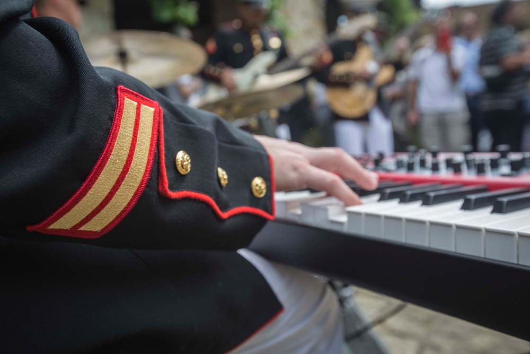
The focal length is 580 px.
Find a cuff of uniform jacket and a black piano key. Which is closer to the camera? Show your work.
Cuff of uniform jacket: at (210, 174), depth ≈ 49.4 cm
Black piano key: at (451, 194), depth ≈ 55.8 cm
Depths: 49.4 < 55.8
Closer: cuff of uniform jacket
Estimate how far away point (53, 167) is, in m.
0.418
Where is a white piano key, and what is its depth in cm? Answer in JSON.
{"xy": [448, 227], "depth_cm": 47.8}
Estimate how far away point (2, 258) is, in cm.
44.7
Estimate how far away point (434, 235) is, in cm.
48.3
